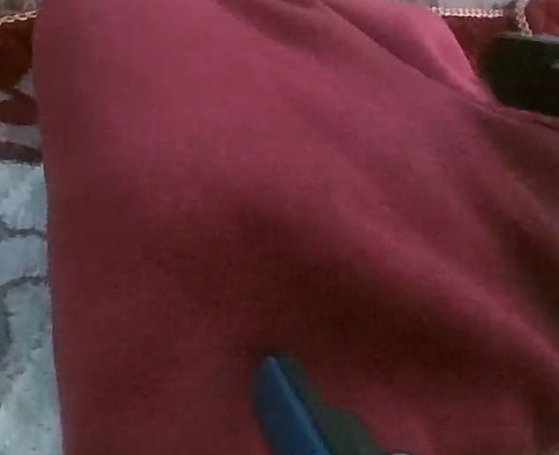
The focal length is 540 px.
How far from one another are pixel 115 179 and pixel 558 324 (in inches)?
5.26

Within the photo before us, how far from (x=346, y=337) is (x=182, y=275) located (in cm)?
4.1

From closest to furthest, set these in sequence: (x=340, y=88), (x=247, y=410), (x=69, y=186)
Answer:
(x=247, y=410)
(x=69, y=186)
(x=340, y=88)

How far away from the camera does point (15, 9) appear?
27.4 cm

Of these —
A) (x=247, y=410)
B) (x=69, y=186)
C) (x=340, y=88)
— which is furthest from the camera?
(x=340, y=88)

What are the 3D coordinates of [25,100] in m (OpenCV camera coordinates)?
(-0.115, -0.060, 0.223)

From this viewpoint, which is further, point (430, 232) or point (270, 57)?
point (270, 57)

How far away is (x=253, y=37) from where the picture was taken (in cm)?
18.3

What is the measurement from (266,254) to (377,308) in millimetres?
30

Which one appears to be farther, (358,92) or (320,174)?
(358,92)

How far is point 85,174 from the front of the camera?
0.136 metres

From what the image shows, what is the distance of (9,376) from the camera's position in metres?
0.139

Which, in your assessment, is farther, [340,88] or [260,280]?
[340,88]

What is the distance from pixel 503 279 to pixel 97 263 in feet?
0.370

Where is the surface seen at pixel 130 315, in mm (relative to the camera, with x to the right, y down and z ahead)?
(-34, 20, 118)

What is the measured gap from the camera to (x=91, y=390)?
11.4 centimetres

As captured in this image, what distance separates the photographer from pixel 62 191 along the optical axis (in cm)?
13.9

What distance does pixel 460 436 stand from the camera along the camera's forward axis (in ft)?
0.395

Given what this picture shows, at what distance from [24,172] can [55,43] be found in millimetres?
56

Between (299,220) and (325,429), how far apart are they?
0.179 feet

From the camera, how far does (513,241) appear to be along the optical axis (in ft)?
0.501

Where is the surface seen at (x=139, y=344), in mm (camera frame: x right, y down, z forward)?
(-31, 27, 116)

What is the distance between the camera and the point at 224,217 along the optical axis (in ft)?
0.418
